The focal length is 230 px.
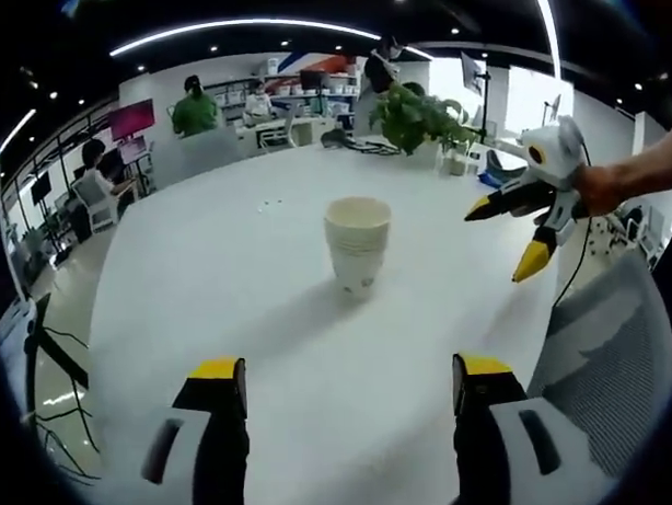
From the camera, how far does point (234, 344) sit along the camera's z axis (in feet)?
0.796

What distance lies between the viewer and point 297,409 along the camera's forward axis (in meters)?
0.184

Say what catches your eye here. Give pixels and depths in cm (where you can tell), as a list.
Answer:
- white worktop (187, 285): 32.3 cm
- potted plant (414, 113): 64.4 cm
- grey mesh chair (614, 362)

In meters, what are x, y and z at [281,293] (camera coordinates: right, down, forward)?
(-0.075, 0.056, 0.311)

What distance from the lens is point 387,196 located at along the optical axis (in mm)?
562

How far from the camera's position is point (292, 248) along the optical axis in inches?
15.56

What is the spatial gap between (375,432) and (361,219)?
0.229 meters

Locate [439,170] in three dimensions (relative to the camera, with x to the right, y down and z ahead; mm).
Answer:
(385, -309, 769)

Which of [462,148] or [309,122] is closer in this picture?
[462,148]

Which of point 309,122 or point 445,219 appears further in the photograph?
point 309,122

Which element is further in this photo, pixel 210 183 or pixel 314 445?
pixel 210 183

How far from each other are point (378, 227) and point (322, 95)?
4.288 meters

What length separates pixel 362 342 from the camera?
0.246m

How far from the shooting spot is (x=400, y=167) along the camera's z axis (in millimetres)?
782

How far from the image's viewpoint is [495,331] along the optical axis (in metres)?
0.235

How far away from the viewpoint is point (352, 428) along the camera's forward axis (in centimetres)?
16.7

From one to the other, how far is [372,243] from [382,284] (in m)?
0.105

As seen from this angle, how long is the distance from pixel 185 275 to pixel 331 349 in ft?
0.936
